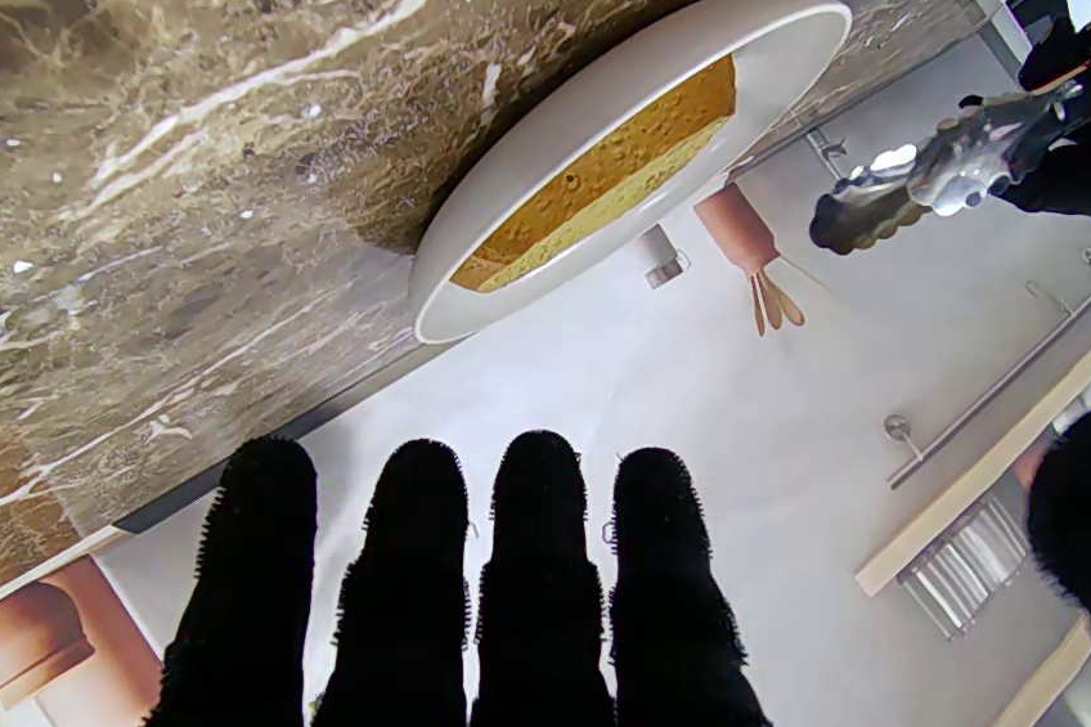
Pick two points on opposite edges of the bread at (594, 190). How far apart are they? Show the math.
Physical span ≈ 15.3 cm
Edge pixels: (471, 287), (734, 82)
Span in pixels = sqrt((734 - 471)^2 + (287 - 82)^2) = 333 px
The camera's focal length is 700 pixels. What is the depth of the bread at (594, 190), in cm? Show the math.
Depth = focal length * physical span / span in pixels = 700 * 15.3 / 333 = 32.2 cm
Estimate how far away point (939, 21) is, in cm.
64.1
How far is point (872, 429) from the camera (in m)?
0.785
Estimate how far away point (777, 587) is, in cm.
70.8
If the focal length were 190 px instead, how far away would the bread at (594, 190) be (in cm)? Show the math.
Depth = focal length * physical span / span in pixels = 190 * 15.3 / 333 = 8.7 cm
